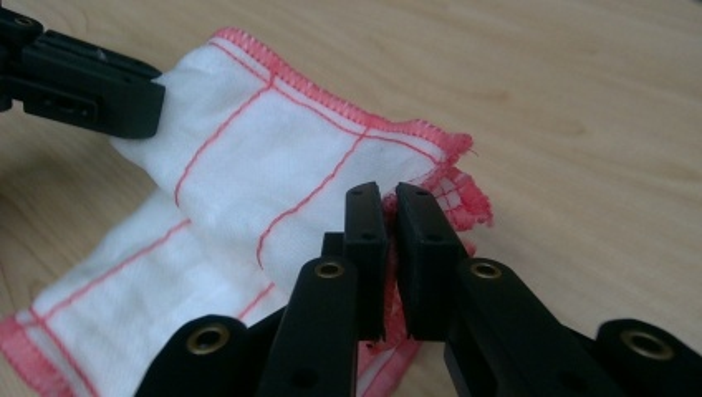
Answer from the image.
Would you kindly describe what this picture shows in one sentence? A white cloth with red lines and red edging lies on a light wood-grain table, with black gripper fingers holding its edge and another black gripper part at the upper left.
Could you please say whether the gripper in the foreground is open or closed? The gripper is nearly fully closed, with some fabric between its fingers.
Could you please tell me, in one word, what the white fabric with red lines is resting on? Table
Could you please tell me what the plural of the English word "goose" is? The plural of "goose" is "geese".
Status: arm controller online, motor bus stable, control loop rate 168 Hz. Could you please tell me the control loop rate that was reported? The reported control loop rate is 168 Hz.
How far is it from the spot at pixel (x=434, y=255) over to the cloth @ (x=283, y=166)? 7.3 cm
